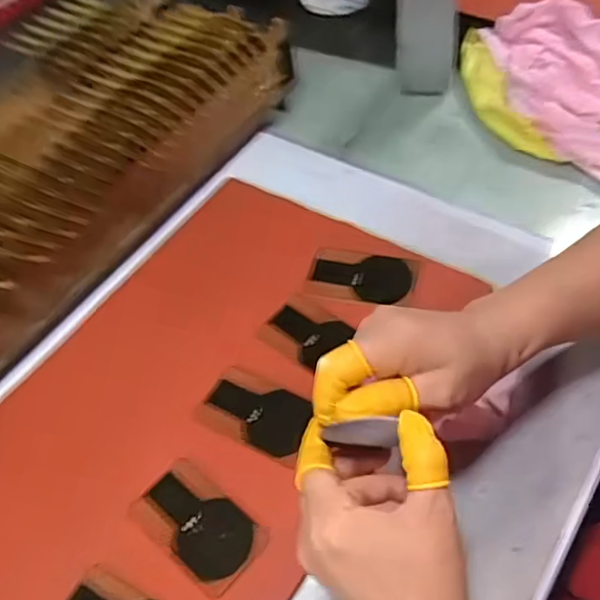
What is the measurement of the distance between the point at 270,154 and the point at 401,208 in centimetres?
13.9

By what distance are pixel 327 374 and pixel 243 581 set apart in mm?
154

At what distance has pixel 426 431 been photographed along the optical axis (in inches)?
10.19

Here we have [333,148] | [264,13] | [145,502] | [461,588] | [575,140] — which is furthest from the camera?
[264,13]

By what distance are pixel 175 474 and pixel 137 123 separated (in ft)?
0.886

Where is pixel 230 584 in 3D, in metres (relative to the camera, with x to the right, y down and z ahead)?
(-0.041, 0.169, 0.338)

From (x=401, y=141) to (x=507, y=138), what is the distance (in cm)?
9.9

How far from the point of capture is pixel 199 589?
13.27 inches

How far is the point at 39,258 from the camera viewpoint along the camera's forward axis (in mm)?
447

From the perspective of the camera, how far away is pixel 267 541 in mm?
348

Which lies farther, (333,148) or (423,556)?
(333,148)

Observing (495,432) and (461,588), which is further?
(495,432)

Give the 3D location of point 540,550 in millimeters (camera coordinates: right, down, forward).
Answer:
(145, 151, 327)

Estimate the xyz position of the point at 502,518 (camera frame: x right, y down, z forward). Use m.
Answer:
(0.126, 0.136, 0.341)

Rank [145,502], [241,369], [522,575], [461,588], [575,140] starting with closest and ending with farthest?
[461,588] < [522,575] < [145,502] < [241,369] < [575,140]

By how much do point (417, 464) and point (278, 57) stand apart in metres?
0.441

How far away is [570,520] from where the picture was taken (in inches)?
13.13

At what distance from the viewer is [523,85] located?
546mm

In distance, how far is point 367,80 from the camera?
68.0 centimetres

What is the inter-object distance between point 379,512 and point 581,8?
537 millimetres

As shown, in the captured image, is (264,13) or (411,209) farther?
(264,13)

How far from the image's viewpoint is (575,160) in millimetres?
515

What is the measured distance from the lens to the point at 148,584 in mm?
345
